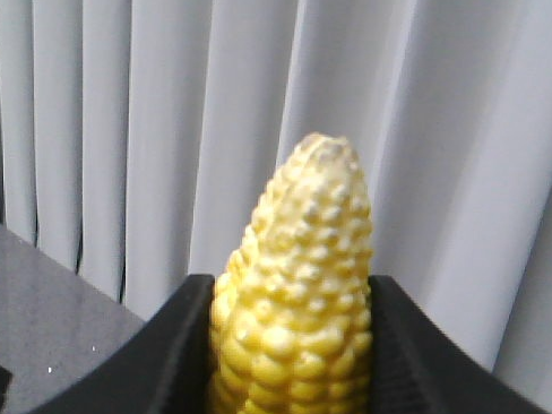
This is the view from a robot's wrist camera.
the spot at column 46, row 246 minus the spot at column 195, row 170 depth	26.9 centimetres.
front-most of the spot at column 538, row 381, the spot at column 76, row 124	The spot at column 538, row 381.
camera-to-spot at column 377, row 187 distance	57.4 centimetres.
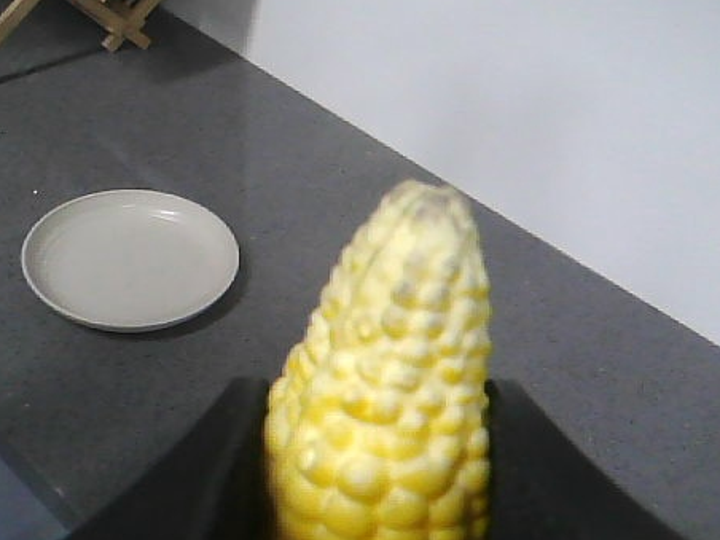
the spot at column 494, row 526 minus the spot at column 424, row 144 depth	-92.2 centimetres.
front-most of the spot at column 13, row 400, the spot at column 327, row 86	The spot at column 13, row 400.
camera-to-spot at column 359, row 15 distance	100.8 centimetres.
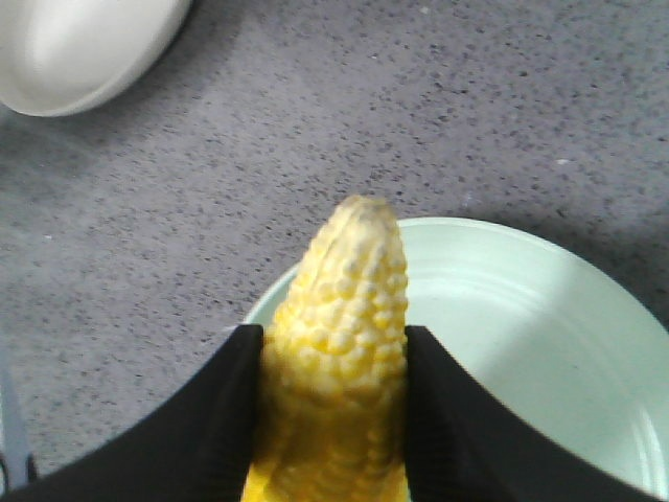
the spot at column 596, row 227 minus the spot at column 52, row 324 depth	-10.1 centimetres.
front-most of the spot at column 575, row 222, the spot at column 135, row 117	The spot at column 575, row 222.
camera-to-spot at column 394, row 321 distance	10.5 centimetres.
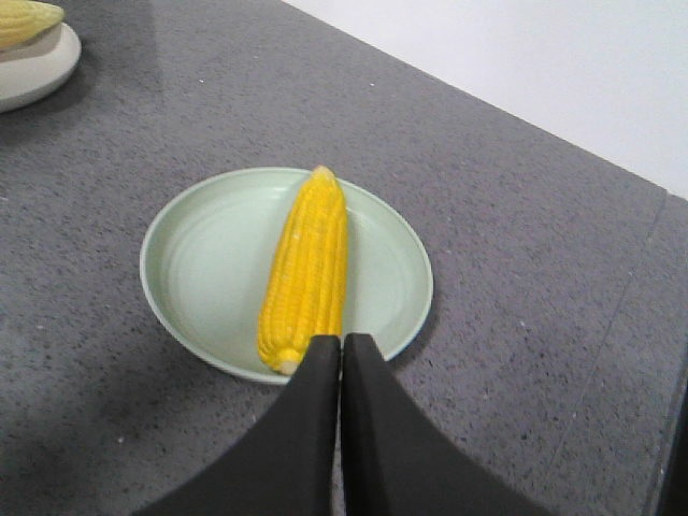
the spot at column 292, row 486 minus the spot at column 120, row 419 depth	-21.1 centimetres.
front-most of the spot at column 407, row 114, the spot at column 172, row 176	The spot at column 172, row 176.
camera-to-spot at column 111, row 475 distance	25.8 centimetres.
